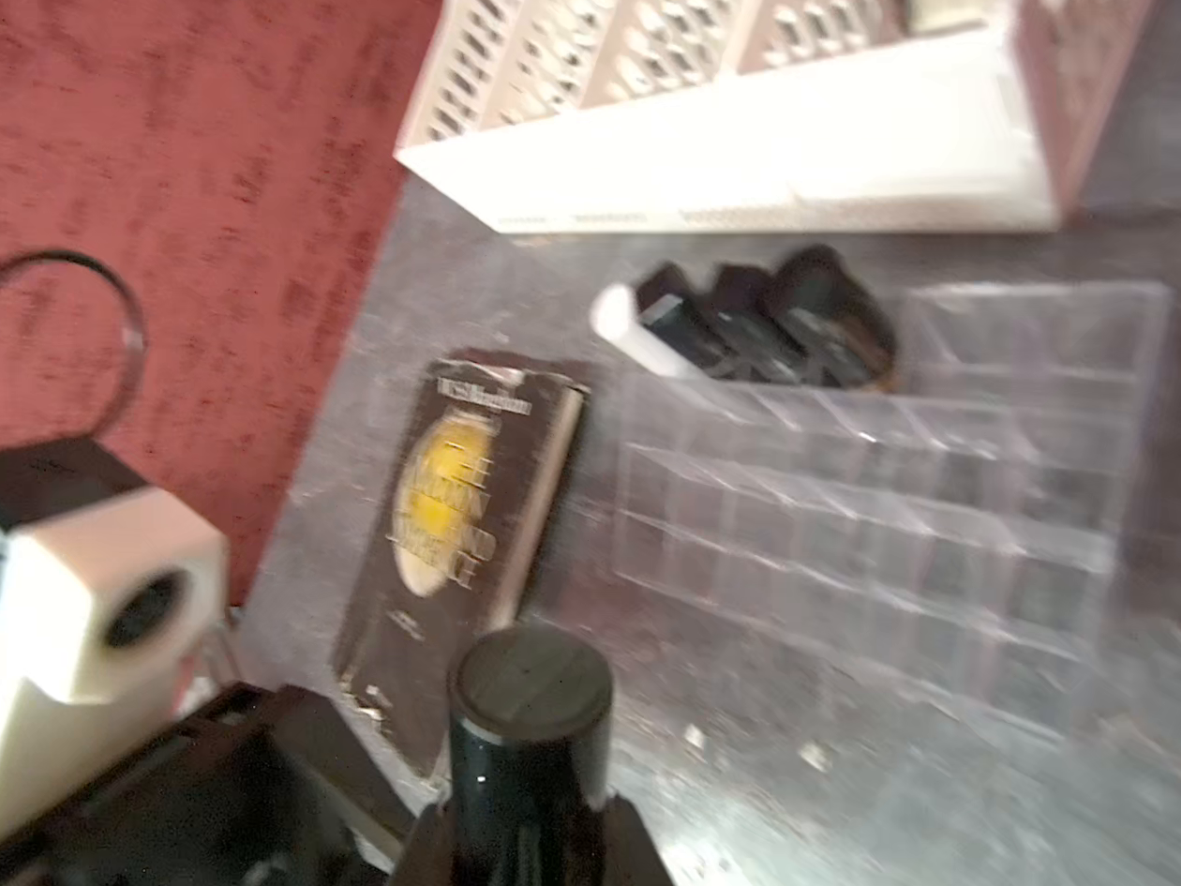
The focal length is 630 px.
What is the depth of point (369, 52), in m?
0.596
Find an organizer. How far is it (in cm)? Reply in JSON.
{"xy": [797, 136], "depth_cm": 21.8}
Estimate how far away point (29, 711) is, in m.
0.128
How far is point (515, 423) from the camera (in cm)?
35.8
